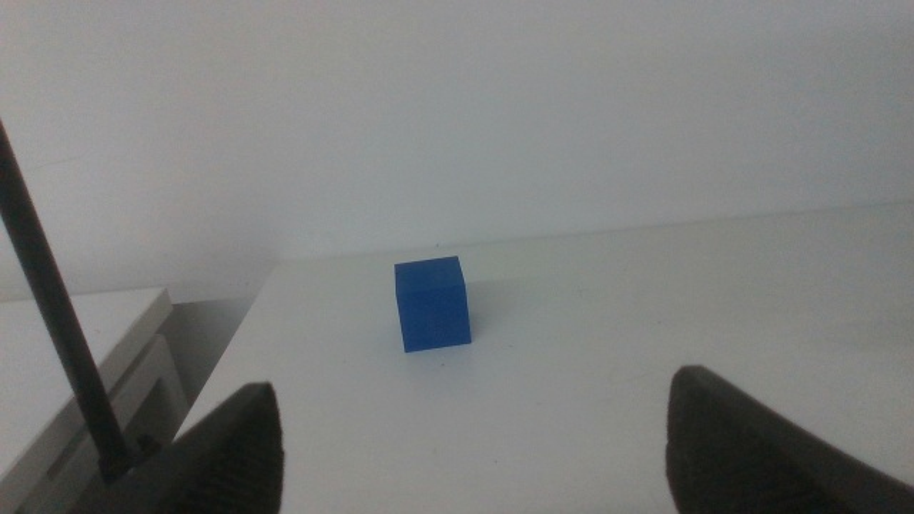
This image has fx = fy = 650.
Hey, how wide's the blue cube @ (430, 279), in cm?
I'd estimate 4.9 centimetres.

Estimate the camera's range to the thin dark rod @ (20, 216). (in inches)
Maybe 15.3 inches.

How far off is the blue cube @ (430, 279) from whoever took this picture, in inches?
Its depth is about 19.1 inches.

